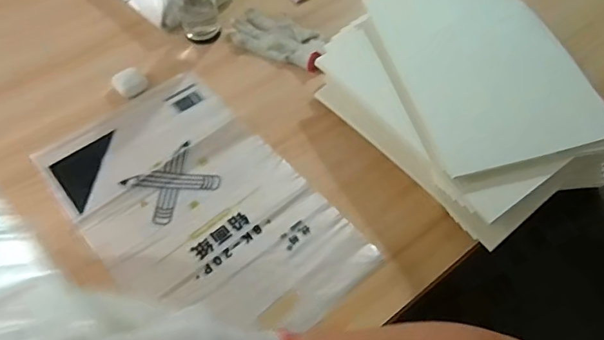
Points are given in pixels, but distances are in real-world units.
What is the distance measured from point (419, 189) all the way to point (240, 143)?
11.10 inches

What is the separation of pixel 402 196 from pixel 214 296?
0.285 meters

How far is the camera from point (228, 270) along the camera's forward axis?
65.0cm

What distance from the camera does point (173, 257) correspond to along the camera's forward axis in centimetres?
65.9

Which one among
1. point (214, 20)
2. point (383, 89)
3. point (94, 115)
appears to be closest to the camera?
point (383, 89)

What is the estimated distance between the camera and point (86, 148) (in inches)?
29.83

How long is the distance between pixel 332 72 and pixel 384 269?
0.310 meters

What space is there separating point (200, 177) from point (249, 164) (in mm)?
76

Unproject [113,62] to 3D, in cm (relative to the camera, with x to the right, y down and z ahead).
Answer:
(-31.9, -18.2, 84.6)

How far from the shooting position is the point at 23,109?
2.590 ft

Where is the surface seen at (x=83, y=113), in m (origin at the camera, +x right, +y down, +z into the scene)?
(-0.343, -0.088, 0.788)

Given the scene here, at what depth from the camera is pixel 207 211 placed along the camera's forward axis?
2.298 feet

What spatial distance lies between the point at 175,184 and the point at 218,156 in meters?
0.075

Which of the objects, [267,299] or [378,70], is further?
[378,70]

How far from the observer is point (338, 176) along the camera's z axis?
2.342 ft

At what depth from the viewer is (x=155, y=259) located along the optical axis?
65.6 cm

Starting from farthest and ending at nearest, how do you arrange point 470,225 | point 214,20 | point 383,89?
point 214,20 > point 383,89 > point 470,225

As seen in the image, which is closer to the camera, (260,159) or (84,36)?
(260,159)

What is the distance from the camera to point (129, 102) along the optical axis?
79.8 centimetres

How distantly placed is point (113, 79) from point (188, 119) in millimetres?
146

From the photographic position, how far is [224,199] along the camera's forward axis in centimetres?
70.8

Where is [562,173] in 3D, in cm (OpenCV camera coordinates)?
(36.7, 0.5, 65.1)

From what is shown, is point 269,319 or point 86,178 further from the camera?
point 86,178
